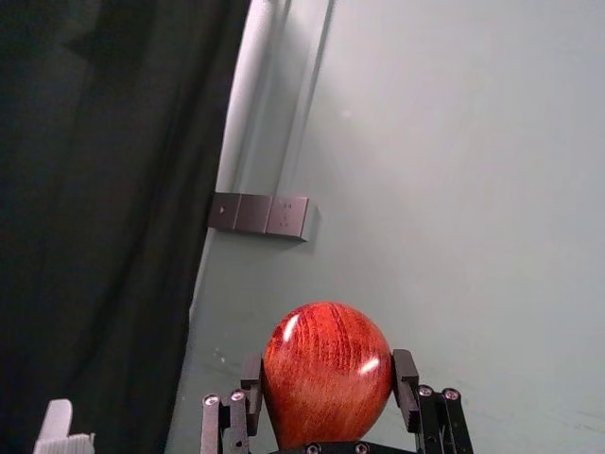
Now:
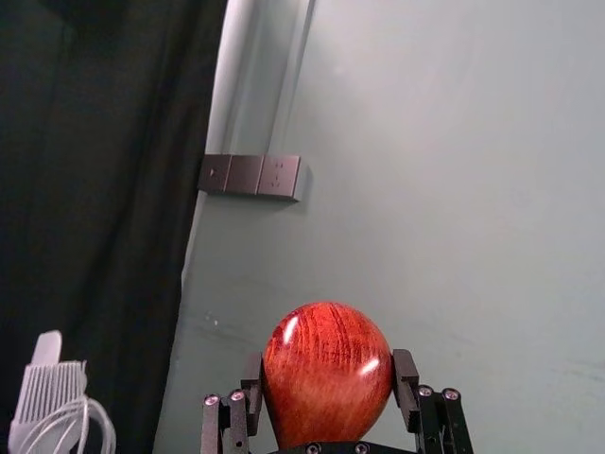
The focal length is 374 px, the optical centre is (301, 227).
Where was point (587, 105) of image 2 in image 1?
[591, 155]
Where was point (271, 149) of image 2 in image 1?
[280, 189]
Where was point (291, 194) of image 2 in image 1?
[299, 234]
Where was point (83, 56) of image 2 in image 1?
[103, 101]
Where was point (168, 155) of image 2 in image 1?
[180, 193]
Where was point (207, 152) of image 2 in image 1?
[217, 190]
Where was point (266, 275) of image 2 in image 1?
[273, 314]
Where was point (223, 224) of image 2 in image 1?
[232, 261]
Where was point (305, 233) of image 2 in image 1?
[313, 273]
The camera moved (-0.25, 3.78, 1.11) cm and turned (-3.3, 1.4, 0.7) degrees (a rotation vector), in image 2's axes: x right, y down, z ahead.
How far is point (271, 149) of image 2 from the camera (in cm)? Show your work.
Same point in image 1: (280, 189)
Lens distortion: small
With the camera's turn undone = (280, 189) rotated by (3.3, -1.4, -0.7) degrees = (270, 167)
Parallax in y = 167 − 149 = 18 px
Pixels from centre = 167 − 227 = -60 px
Depth = (focal length × move down − pixels from centre × move ahead) / parallax = (374 × 3.78 − (-60) × 1.11) / 18 = (1413.72 − (-66.6)) / 18 = 1480.32 / 18 = 82.2 cm
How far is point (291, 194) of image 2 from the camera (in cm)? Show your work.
Same point in image 1: (299, 234)
Lens distortion: small
With the camera's turn undone = (299, 234) rotated by (3.3, -1.4, -0.7) degrees = (290, 213)
Parallax in y = 213 − 194 = 19 px
Pixels from centre = 213 − 227 = -14 px
Depth = (focal length × move down − pixels from centre × move ahead) / parallax = (374 × 3.78 − (-14) × 1.11) / 19 = (1413.72 − (-15.54)) / 19 = 1429.26 / 19 = 75.2 cm
